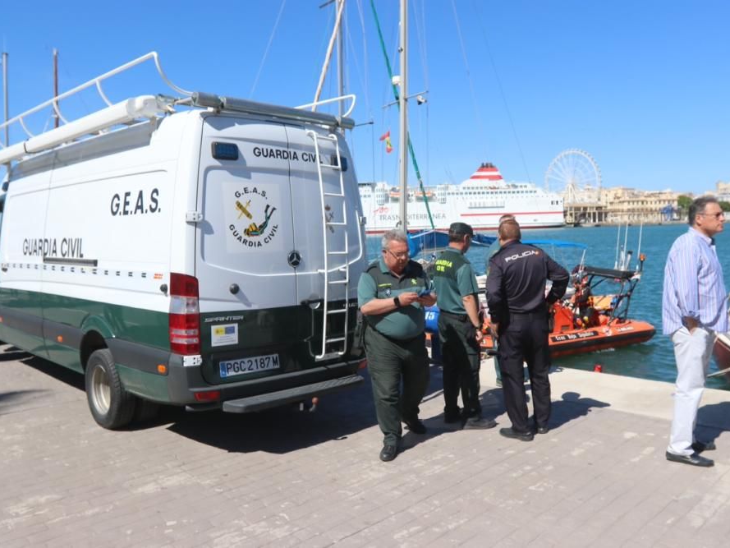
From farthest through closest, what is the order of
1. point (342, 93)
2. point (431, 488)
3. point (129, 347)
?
point (342, 93) > point (129, 347) > point (431, 488)

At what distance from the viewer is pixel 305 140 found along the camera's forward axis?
5496 mm

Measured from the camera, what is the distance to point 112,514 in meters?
4.03

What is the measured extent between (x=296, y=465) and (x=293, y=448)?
43 cm

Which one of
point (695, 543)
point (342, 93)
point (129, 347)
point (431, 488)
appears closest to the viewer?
point (695, 543)

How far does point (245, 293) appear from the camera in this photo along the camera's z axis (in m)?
4.99

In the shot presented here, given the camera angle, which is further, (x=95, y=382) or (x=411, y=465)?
(x=95, y=382)

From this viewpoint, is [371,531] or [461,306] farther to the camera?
[461,306]

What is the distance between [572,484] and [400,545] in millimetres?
1471

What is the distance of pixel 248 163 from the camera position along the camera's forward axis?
16.6 feet

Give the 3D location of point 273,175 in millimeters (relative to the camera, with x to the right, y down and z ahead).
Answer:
(-765, -821, 5205)

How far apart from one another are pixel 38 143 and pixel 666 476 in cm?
669

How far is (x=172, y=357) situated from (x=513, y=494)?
2660 mm

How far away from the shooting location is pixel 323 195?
552 centimetres

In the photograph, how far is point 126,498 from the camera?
4286 mm

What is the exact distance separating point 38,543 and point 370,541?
1.93 m

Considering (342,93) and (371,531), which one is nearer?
(371,531)

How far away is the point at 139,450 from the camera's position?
527cm

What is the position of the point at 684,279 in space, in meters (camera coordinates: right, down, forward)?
(2.31, 0.04, 4.44)

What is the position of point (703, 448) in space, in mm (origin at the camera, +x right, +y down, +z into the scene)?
(2654, 1372, 4816)

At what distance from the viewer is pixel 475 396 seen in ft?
18.5

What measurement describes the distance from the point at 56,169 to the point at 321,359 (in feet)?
11.9

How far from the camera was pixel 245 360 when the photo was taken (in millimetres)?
5007
